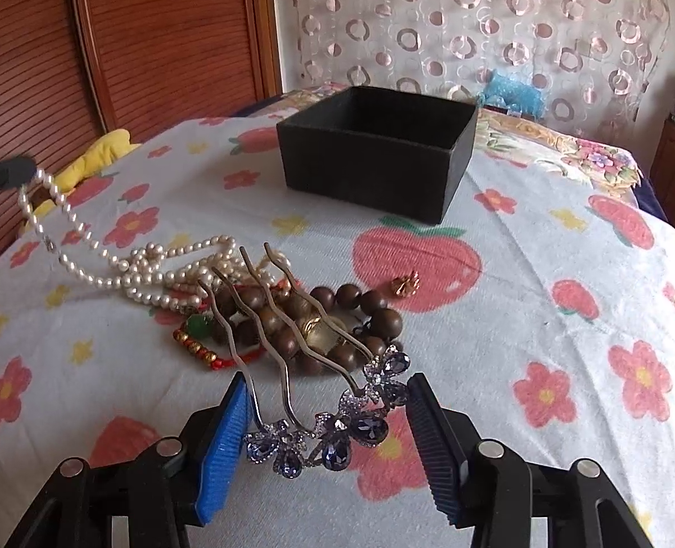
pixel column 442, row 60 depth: 1.7 meters
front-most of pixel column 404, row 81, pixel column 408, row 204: pixel column 408, row 204
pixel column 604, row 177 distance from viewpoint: 0.9 meters
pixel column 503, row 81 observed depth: 1.6 meters
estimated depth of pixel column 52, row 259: 0.2 meters
